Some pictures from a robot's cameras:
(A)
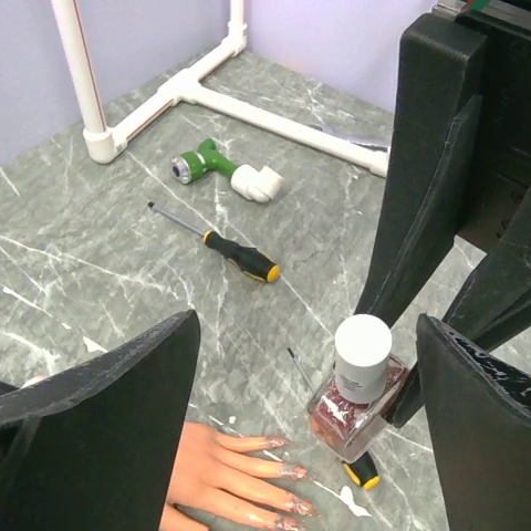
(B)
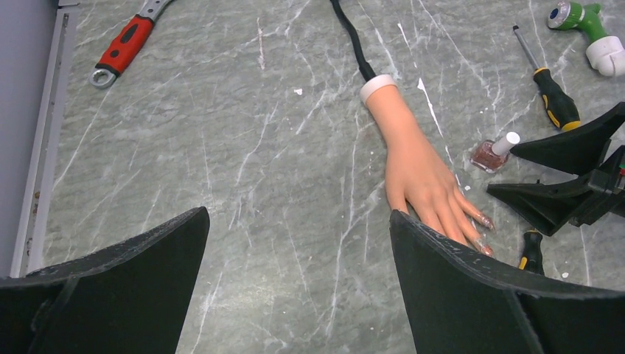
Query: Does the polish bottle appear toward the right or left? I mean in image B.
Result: right
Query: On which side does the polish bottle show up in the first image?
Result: right
